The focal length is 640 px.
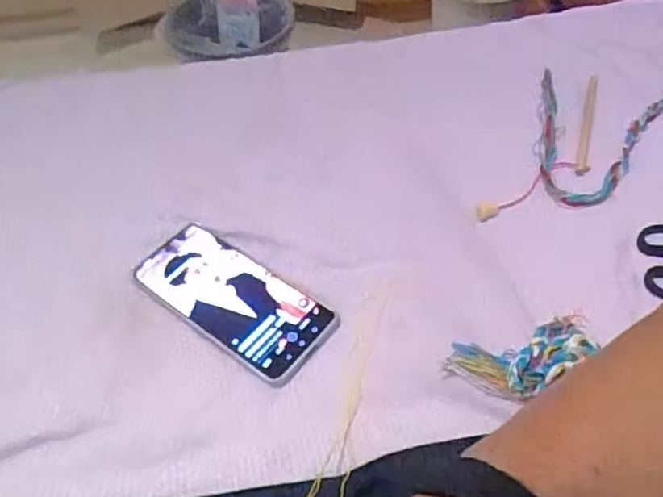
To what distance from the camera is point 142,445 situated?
42.9 cm

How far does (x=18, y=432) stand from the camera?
0.437 m

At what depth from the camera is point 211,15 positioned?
1296 millimetres

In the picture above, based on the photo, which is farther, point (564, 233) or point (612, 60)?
point (612, 60)

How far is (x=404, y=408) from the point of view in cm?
45.1

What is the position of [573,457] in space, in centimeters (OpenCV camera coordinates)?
(9.9, 8.6, 26.3)

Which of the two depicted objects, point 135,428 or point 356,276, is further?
point 356,276

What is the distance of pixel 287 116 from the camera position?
0.764m

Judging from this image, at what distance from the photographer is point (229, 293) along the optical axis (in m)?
0.510

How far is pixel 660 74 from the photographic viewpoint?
68.9 cm

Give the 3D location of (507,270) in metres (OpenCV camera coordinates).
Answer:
(0.148, 0.019, 0.537)

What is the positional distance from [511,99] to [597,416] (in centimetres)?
52.8

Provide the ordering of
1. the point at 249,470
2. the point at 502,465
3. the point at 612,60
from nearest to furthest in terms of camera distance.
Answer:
the point at 502,465
the point at 249,470
the point at 612,60

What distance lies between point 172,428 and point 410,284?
21.7cm

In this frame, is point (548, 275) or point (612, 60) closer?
point (548, 275)

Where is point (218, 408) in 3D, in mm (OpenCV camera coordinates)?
(-79, 112, 448)

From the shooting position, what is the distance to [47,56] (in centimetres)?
179.7

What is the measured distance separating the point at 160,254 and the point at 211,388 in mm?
135

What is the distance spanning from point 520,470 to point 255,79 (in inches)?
23.58

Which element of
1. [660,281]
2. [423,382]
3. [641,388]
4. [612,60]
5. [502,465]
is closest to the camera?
[502,465]

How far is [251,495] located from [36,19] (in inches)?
65.63

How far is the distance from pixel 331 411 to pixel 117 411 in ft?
0.489

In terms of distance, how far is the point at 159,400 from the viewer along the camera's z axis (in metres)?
0.450
